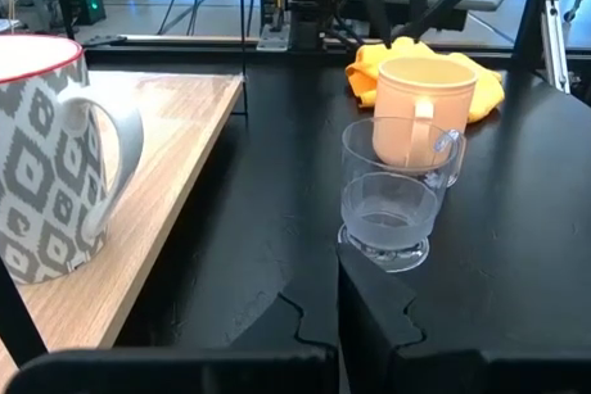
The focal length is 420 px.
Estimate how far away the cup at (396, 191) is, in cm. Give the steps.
Real size: about 6.9 cm
Opposite edges: (341, 173), (440, 206)
Size in pixels = sqrt((440 - 341)^2 + (206 - 173)^2) = 104 px
Distance from the camera = focal length * real size / size in pixels = 420 * 6.9 / 104 = 27.9 cm
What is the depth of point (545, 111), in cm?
52.7
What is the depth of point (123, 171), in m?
0.191
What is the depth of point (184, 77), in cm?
48.6
